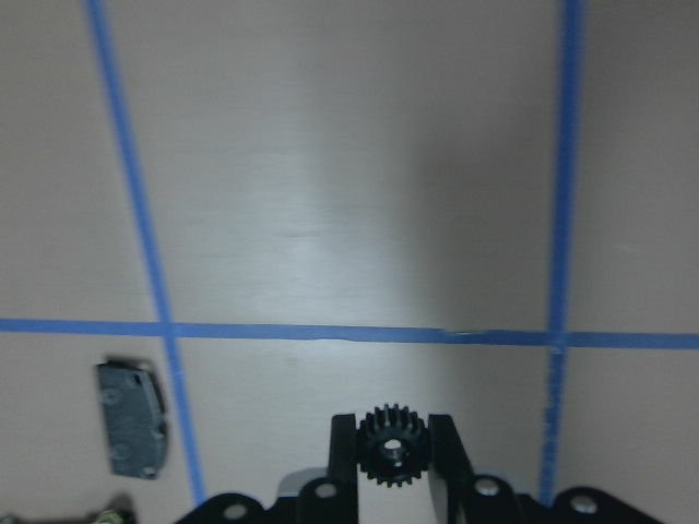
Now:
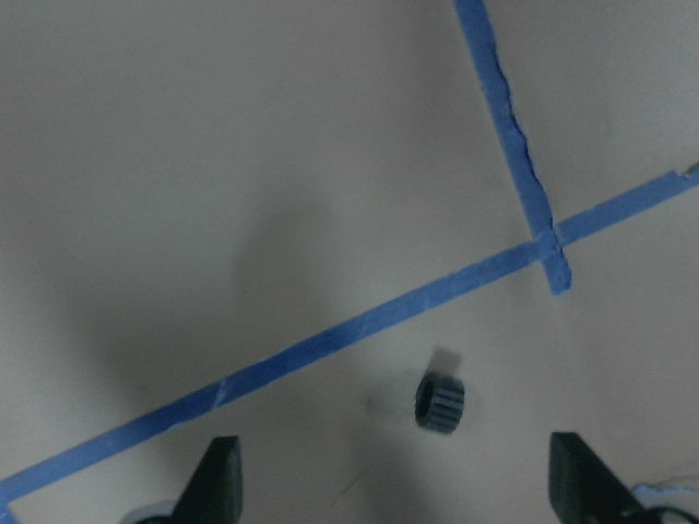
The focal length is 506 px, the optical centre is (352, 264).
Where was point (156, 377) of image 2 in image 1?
[654, 307]
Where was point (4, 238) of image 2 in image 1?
[628, 180]
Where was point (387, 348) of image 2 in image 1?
out of view
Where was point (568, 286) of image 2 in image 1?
out of view
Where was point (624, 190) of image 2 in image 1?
out of view
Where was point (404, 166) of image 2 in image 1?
out of view
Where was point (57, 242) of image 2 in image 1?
[657, 197]
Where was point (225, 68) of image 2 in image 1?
out of view
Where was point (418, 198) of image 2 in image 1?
out of view
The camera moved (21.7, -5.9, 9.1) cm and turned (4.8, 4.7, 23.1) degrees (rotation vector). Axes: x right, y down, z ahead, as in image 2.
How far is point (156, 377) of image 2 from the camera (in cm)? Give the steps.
In image 1: (654, 307)
Lens distortion: small
With the camera's turn undone = (654, 307) rotated by (-4.8, -4.7, -23.1) degrees = (603, 237)
Disparity in x = 603 - 156 = 447 px
Pixels from centre = 603 - 352 = 251 px
Depth = (focal length × move right - pixels from centre × move ahead) / disparity = (506 × 21.7 - 251 × 9.1) / 447 = (10980.2 - 2284.1) / 447 = 8696.1 / 447 = 19.5 cm
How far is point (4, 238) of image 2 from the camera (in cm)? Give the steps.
In image 1: (628, 180)
Lens distortion: small
With the camera's turn undone = (628, 180) rotated by (-4.8, -4.7, -23.1) degrees = (530, 137)
Disparity in x = 530 - 4 = 526 px
Pixels from centre = 530 - 352 = 178 px
Depth = (focal length × move right - pixels from centre × move ahead) / disparity = (506 × 21.7 - 178 × 9.1) / 526 = (10980.2 - 1619.8) / 526 = 9360.4 / 526 = 17.8 cm
